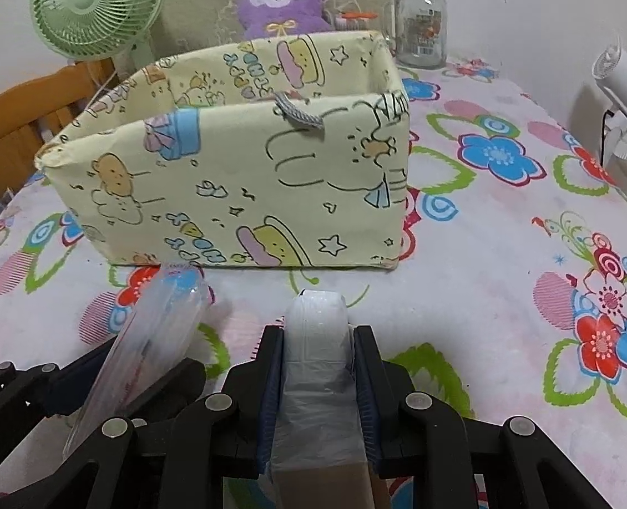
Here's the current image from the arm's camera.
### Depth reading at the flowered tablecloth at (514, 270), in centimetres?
17.3cm

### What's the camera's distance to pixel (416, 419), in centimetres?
7.1cm

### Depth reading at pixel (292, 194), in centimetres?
14.6cm

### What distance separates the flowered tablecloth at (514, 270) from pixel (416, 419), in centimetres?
14.0cm

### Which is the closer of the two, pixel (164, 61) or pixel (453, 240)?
pixel (453, 240)

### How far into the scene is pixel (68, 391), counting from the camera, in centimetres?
10.5cm

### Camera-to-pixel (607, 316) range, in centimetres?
13.8cm

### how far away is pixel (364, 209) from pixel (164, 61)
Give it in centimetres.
22.4cm

